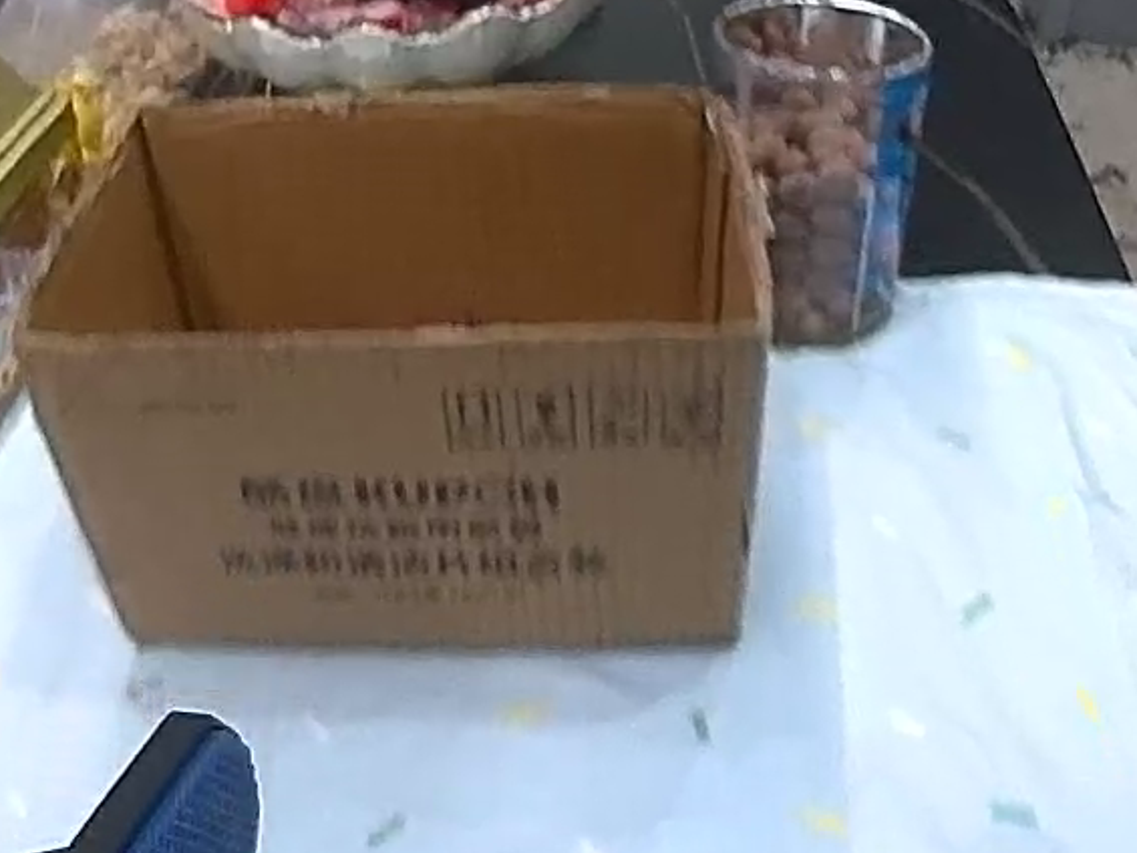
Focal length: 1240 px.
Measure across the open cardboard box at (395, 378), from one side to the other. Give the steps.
True size ~ 20.8 cm
Edges: (395, 89), (395, 650)
Size in pixels = 650 - 89 = 561 px
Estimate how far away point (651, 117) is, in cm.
46.2
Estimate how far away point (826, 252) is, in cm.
55.2
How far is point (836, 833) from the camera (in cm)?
38.8
